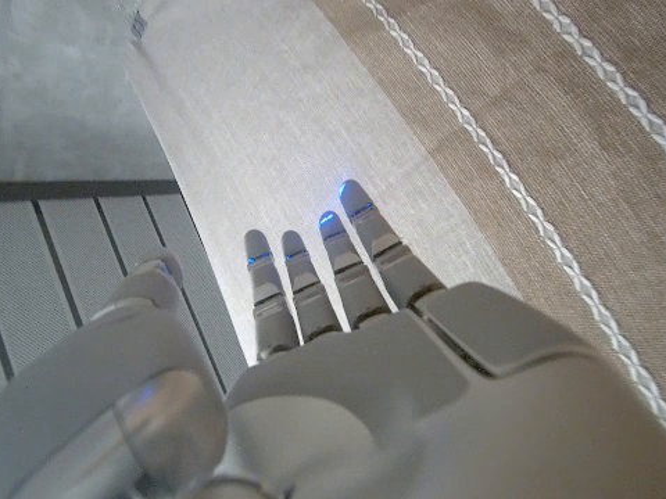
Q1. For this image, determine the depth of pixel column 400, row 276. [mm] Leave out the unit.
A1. 103

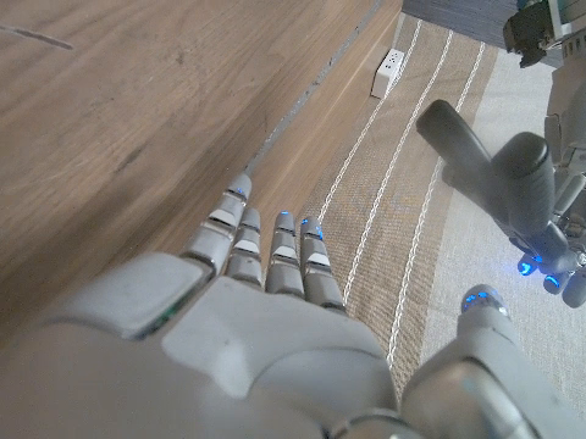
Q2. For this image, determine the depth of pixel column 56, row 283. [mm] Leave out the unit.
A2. 186

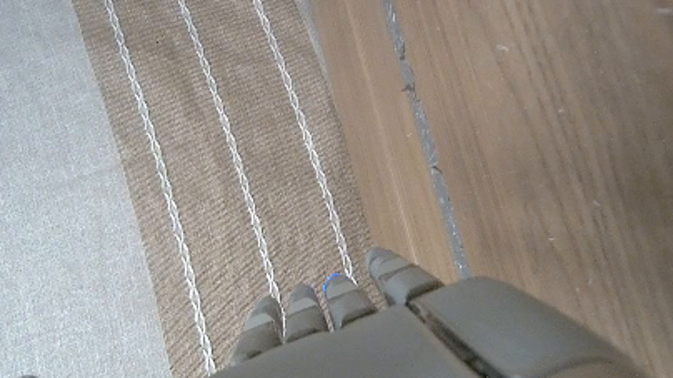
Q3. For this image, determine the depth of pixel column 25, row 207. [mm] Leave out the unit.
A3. 482

